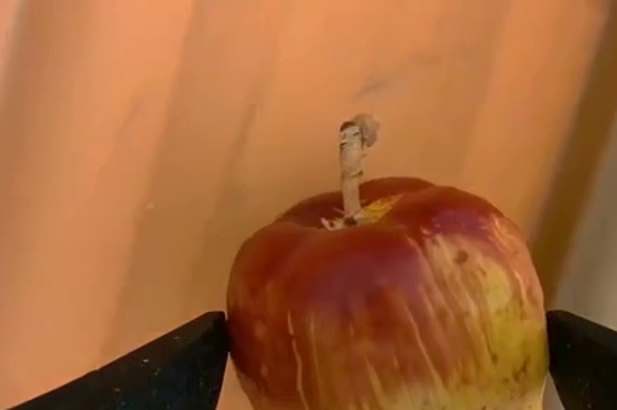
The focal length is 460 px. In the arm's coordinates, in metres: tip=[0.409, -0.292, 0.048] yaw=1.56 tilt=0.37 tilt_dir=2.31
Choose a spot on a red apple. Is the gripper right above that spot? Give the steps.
Red apple: at (386, 335)
Where the gripper would land: (391, 328)
Error right in the picture ≈ -0.011 m
Error up in the picture ≈ 0.006 m
Picture right, in the arm's axes = (cos(yaw), sin(yaw)) = (cos(1.56), sin(1.56)) = (0.011, 1.000)
Picture up, in the arm's axes = (-sin(yaw), cos(yaw)) = (-1.000, 0.011)
Move = error right × picture right + error up × picture up = -0.011 × (0.011, 1.000) + 0.006 × (-1.000, 0.011) = (-0.006, -0.011) m
Target = tip + move = (0.409, -0.292) + (-0.006, -0.011) = (0.403, -0.303) m
Length of the move = √((-0.006)² + (-0.011)²) = 0.013 m
Lined up (within 0.02 m)? 0.013 < 0.02, so yes
